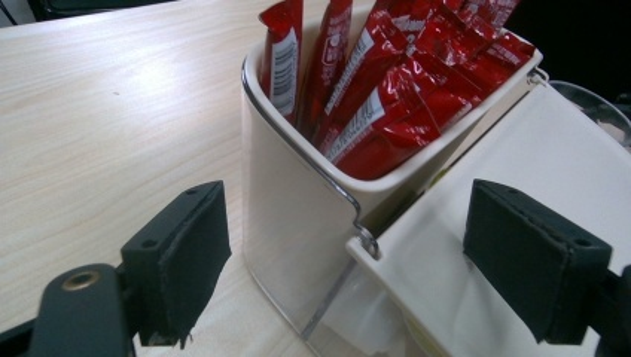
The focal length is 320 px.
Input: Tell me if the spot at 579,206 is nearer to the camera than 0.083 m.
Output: no
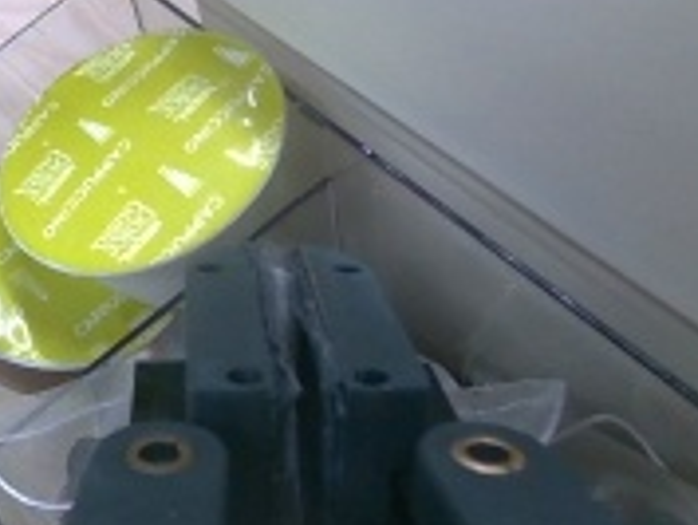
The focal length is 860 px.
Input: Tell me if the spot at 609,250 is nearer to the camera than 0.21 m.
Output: yes
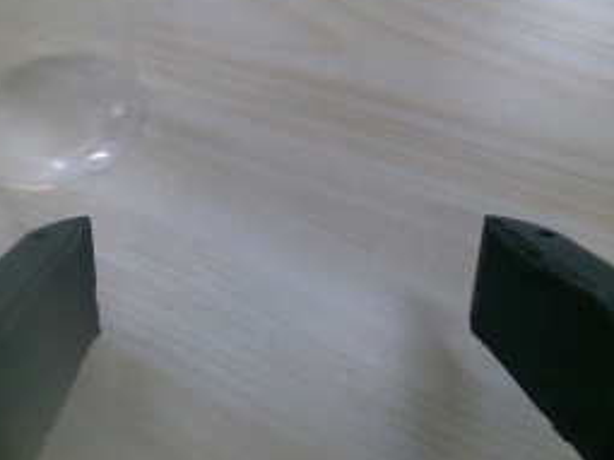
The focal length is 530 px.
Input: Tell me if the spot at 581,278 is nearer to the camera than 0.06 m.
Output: no
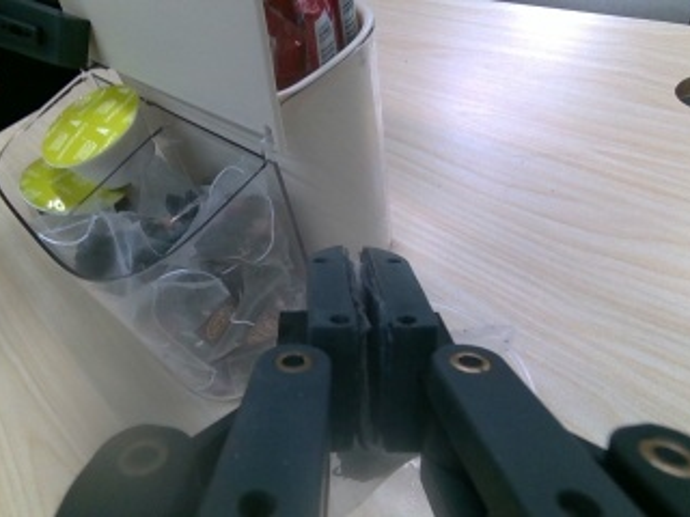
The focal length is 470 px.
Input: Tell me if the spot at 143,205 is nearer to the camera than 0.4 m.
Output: yes
